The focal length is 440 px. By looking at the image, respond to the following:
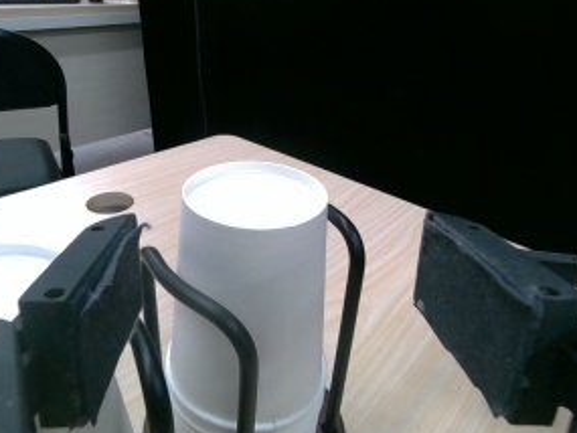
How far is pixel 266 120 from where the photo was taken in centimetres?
144.0

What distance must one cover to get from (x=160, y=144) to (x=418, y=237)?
121.2 cm

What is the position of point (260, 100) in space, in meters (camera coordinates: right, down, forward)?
(-0.095, -0.379, 1.427)

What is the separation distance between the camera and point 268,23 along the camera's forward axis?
130.4 cm

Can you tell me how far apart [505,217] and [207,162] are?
80.4cm

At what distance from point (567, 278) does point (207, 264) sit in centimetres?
21.0

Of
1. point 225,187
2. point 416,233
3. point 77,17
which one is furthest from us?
point 77,17

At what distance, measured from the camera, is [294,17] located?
124.5 cm

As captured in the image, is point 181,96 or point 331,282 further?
point 181,96

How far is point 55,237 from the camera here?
38.4cm

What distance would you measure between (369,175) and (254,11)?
1.984 ft

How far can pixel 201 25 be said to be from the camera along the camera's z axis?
140.0 centimetres

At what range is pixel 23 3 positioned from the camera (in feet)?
4.391

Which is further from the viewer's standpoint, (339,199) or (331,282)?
(339,199)

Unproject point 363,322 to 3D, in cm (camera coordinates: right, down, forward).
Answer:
(5.4, 7.8, 33.3)

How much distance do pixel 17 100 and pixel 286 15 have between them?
0.769 m

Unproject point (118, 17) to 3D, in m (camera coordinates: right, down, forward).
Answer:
(-0.603, -0.710, 1.493)

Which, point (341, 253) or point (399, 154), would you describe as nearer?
point (341, 253)

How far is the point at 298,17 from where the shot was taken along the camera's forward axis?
48.82 inches

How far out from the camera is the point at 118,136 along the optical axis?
1.808 meters

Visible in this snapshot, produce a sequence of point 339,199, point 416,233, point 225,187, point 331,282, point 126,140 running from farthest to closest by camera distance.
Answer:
point 126,140, point 339,199, point 416,233, point 331,282, point 225,187

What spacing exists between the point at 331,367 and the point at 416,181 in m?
0.968

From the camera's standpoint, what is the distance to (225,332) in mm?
140
